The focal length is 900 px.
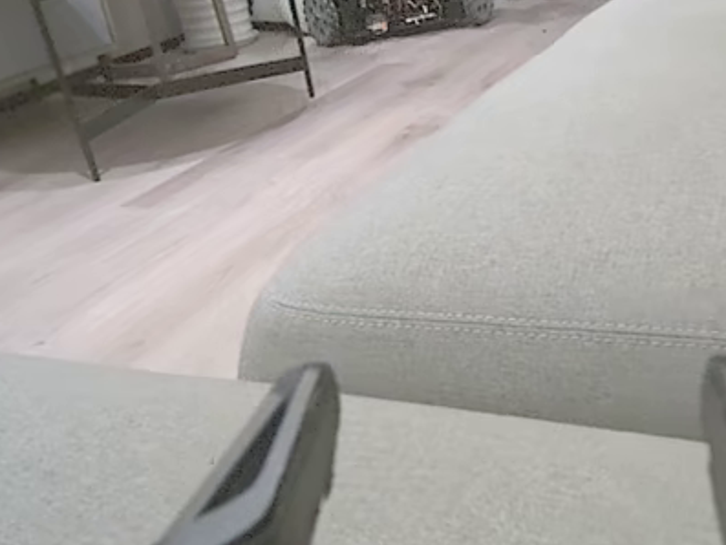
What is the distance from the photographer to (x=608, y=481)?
0.31 meters

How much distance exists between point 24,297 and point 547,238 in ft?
4.10

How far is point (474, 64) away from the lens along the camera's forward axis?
267.8cm

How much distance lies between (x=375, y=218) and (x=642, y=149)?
0.656ft

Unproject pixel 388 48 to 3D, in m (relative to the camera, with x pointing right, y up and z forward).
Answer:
(0.095, 0.763, 3.140)

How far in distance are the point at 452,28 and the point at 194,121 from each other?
1.16 m

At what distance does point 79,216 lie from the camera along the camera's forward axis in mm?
1957

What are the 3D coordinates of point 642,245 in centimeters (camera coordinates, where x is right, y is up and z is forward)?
(16.6, 1.6, 52.0)

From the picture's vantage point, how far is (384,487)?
328mm

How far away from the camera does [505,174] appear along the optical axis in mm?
649

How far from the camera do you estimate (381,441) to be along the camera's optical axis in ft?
1.19

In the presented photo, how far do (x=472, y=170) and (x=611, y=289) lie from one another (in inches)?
7.92

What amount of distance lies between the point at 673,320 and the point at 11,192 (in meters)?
1.98

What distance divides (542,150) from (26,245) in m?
1.39

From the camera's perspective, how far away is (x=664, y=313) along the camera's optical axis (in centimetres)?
47.8

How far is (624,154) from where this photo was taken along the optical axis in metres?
0.63

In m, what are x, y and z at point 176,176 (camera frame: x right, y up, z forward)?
(-0.404, 0.211, 2.101)

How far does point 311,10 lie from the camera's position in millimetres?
3414
